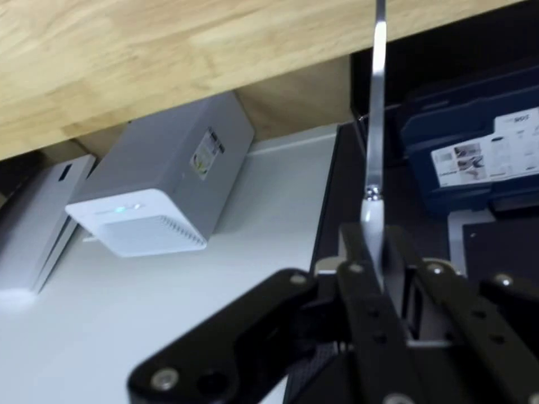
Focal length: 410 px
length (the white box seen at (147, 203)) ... 60 centimeters
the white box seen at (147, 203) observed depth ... 103 centimeters
